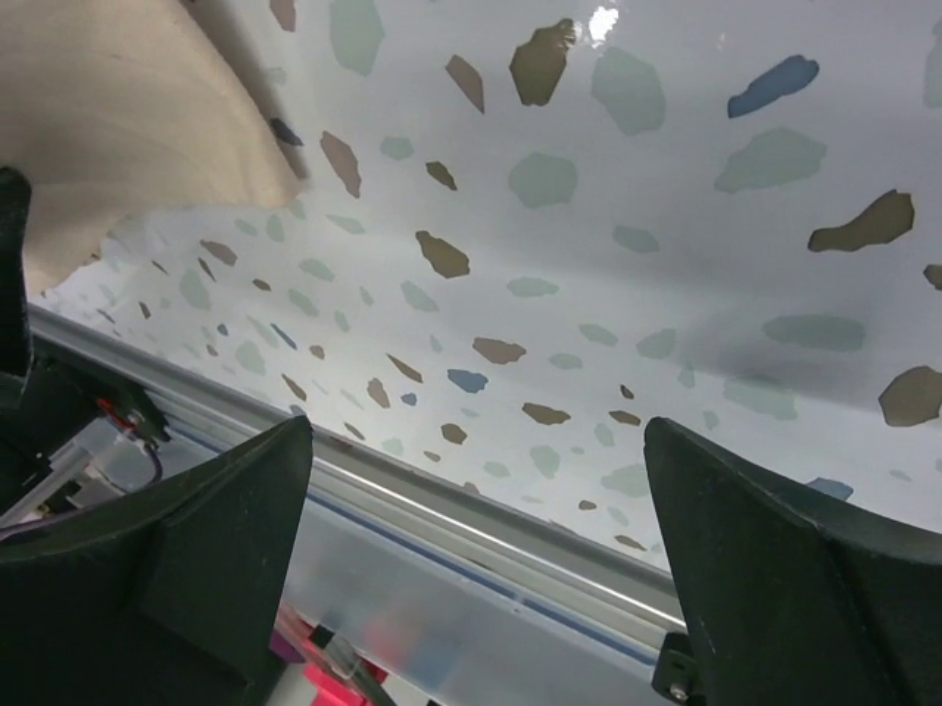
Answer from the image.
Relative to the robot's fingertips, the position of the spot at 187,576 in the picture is lower.
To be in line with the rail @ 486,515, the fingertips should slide 0.003 metres to the right.
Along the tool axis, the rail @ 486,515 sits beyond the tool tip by 0.053 metres.
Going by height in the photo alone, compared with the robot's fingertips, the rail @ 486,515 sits lower.
